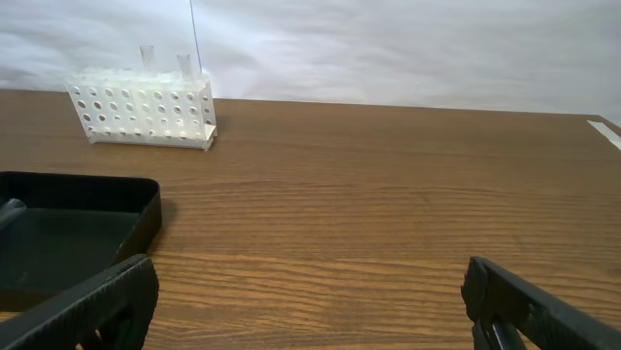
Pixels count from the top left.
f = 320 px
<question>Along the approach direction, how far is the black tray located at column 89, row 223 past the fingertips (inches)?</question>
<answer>6.3 inches</answer>
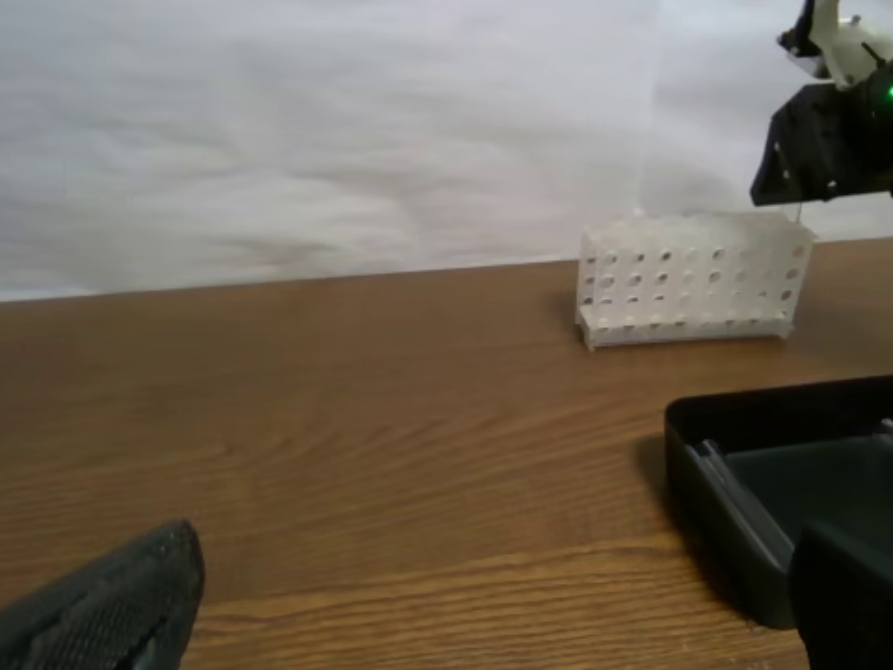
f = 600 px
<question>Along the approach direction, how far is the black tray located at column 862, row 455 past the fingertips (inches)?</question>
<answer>9.5 inches</answer>
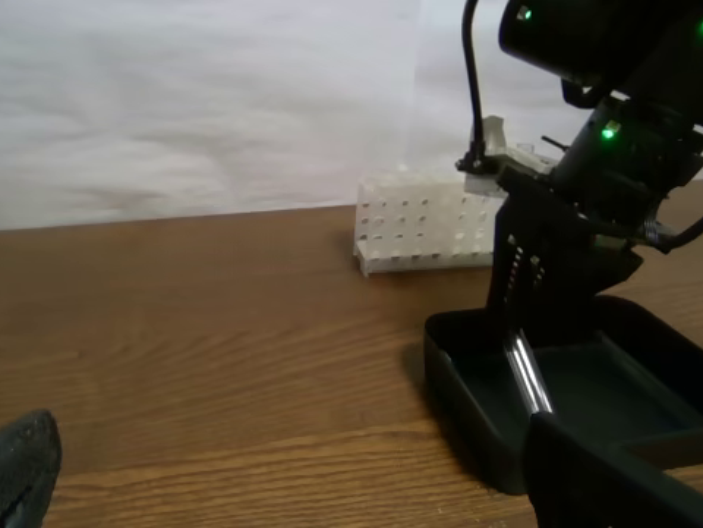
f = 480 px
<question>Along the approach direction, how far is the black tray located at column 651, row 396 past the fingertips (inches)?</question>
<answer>7.9 inches</answer>
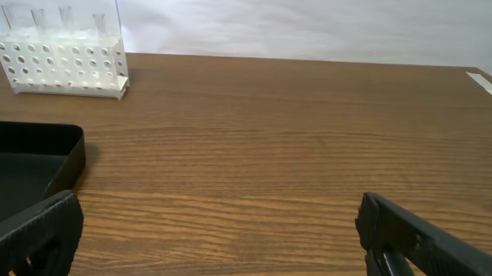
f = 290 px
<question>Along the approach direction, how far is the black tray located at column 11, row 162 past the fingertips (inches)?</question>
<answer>6.4 inches</answer>
